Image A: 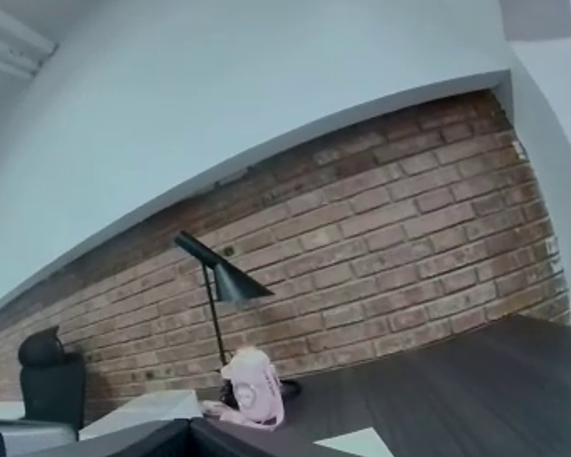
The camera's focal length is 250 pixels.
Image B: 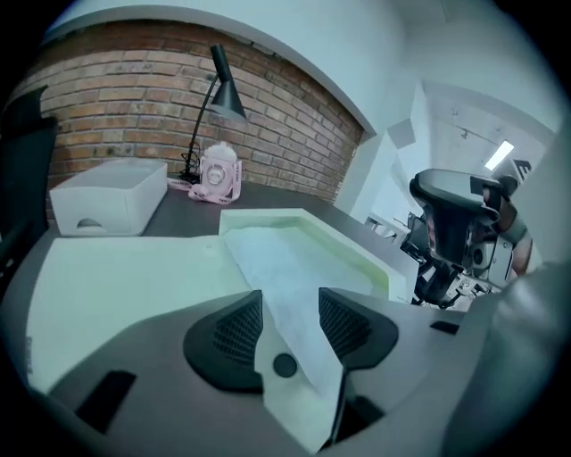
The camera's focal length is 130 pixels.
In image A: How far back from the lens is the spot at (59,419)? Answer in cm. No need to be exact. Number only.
55
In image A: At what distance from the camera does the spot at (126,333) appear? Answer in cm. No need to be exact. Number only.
80
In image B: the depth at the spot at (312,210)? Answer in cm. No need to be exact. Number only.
62
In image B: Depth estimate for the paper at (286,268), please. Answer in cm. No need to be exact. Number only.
23
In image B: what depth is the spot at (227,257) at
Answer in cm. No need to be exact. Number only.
21
